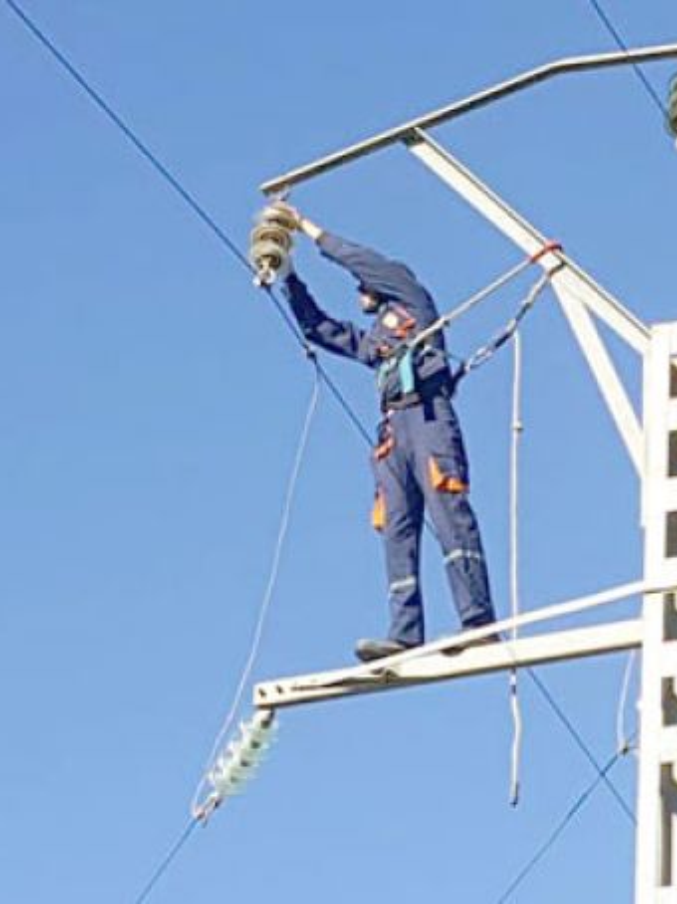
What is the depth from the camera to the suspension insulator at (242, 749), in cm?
1151.6
